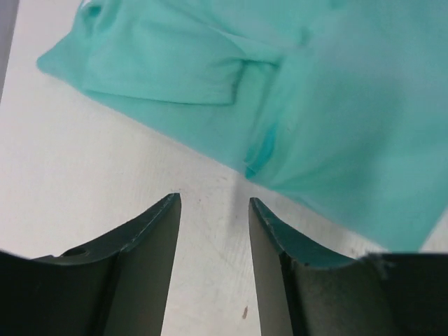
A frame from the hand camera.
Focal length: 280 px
(1) fingertips to the cloth near (315, 97) under 6.3 centimeters? (yes/no)
Solution: no
